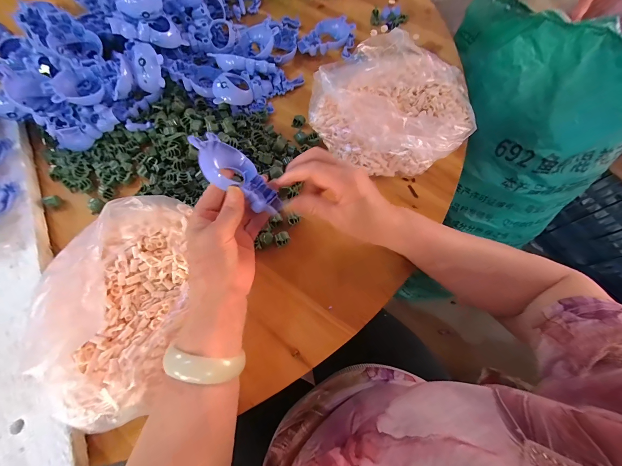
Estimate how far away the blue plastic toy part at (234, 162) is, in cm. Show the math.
Endpoints: (187, 140), (282, 204)
Physical size ≈ 11.7 cm
Apparent size = √((282 - 187)² + (204 - 140)²) = 115 px
Focal length ≈ 270 px
Depth = focal length · physical size / apparent size = 270 · 11.7 / 115 = 27.5 cm
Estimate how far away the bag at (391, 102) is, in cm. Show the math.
Endpoints: (308, 114), (474, 114)
Physical size ≈ 23.2 cm
Apparent size = 474 - 308 = 166 px
Depth = focal length · physical size / apparent size = 270 · 23.2 / 166 = 37.7 cm
